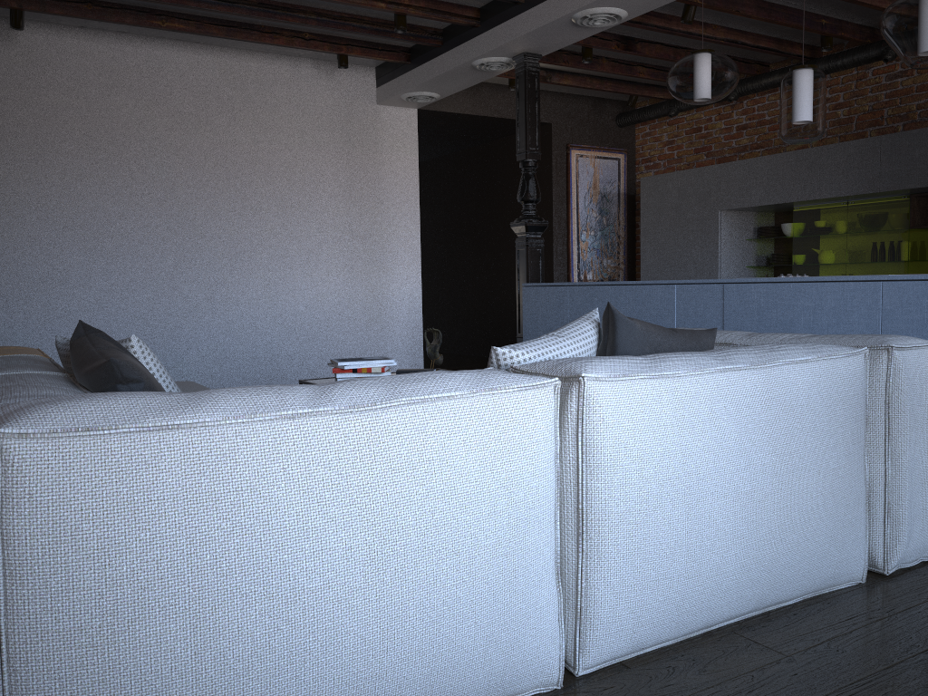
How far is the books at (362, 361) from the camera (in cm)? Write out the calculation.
Endpoints: (328, 362), (395, 361)
Real span ~ 31.1 cm
Apparent span = sqrt((395 - 328)**2 + (362 - 361)**2) = 67 px
Focal length ~ 800 px
Depth = focal length * real span / apparent span = 800 * 31.1 / 67 = 371.3 cm
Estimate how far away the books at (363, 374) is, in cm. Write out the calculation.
Endpoints: (333, 372), (397, 371)
Real span ~ 29.8 cm
Apparent span = sqrt((397 - 333)**2 + (372 - 371)**2) = 64 px
Depth = focal length * real span / apparent span = 800 * 29.8 / 64 = 372.5 cm
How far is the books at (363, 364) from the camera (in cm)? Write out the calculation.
Endpoints: (329, 364), (397, 363)
Real span ~ 31.7 cm
Apparent span = sqrt((397 - 329)**2 + (364 - 363)**2) = 68 px
Depth = focal length * real span / apparent span = 800 * 31.7 / 68 = 372.9 cm
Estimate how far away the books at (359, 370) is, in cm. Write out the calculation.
Endpoints: (332, 371), (395, 369)
Real span ~ 29.2 cm
Apparent span = sqrt((395 - 332)**2 + (371 - 369)**2) = 63 px
Depth = focal length * real span / apparent span = 800 * 29.2 / 63 = 370.8 cm
